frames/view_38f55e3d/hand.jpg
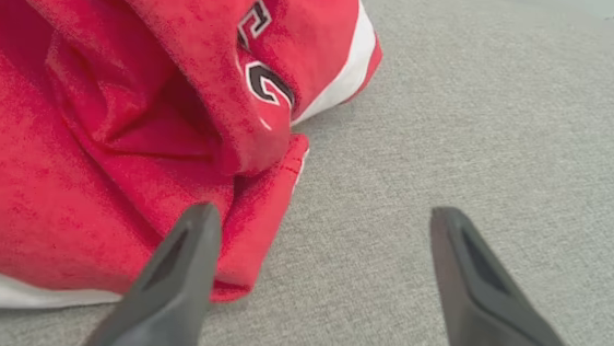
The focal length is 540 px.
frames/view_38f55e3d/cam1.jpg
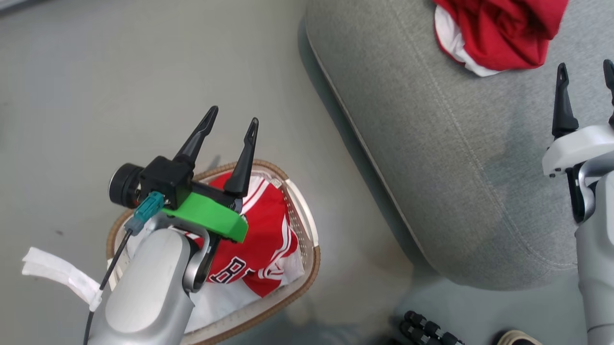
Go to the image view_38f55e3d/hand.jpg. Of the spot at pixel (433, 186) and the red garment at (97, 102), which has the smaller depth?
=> the red garment at (97, 102)
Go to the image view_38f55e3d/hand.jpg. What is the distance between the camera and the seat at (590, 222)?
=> I'd say 0.277 m.
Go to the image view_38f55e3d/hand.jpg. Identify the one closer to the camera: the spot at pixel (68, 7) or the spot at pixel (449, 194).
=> That's the spot at pixel (68, 7).
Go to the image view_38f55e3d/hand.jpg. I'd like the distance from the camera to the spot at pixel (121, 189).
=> 0.151 m or so.
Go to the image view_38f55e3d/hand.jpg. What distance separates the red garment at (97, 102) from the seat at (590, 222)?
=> Around 0.246 m, point to point.
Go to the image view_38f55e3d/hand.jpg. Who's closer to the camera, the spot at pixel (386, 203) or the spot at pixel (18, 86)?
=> The spot at pixel (18, 86).
